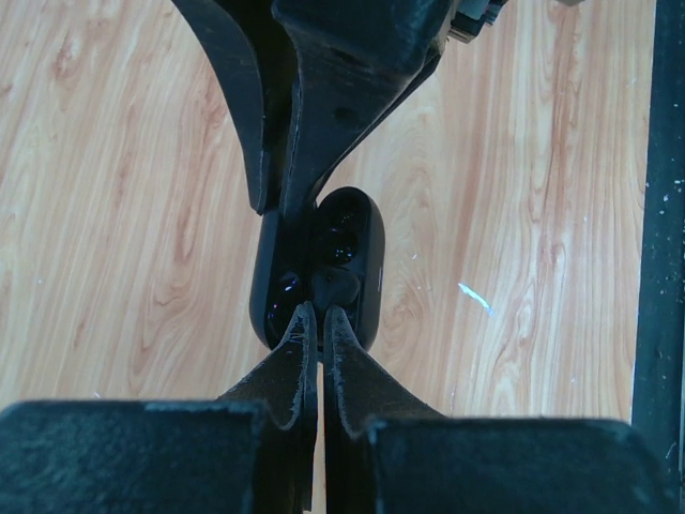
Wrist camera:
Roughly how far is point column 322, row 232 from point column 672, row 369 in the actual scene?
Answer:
29.4 centimeters
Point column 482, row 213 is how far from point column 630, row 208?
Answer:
10.6 centimeters
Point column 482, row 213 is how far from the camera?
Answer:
36.7 centimeters
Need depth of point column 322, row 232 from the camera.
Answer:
17.0 centimeters
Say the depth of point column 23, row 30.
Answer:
49.9 centimeters
